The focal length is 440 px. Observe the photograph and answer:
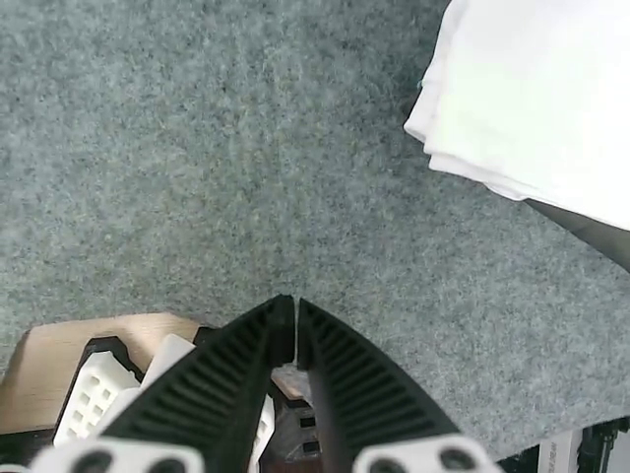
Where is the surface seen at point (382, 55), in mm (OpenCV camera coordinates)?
(26, -81, 198)

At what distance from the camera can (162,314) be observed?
22.9 cm

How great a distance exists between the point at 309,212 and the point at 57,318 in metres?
0.135

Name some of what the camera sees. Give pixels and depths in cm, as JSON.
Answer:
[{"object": "folded shirt", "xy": [532, 98], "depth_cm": 15.4}]

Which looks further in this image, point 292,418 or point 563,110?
point 292,418

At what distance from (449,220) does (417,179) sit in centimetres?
2.6

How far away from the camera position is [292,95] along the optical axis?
7.81 inches

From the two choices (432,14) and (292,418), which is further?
(292,418)

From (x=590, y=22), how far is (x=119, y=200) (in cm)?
20.0

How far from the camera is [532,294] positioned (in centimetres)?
23.7

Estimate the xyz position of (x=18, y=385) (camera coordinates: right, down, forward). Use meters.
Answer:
(-0.162, 0.079, 0.235)

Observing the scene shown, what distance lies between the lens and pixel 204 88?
0.639 feet

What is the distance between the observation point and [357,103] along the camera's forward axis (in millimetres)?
202

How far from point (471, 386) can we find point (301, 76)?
0.182m

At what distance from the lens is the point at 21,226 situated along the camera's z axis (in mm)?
205

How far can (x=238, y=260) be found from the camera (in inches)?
8.31

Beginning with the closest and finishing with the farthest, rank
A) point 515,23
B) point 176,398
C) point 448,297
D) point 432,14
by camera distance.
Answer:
point 176,398 → point 515,23 → point 432,14 → point 448,297

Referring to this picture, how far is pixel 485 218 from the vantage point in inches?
8.78
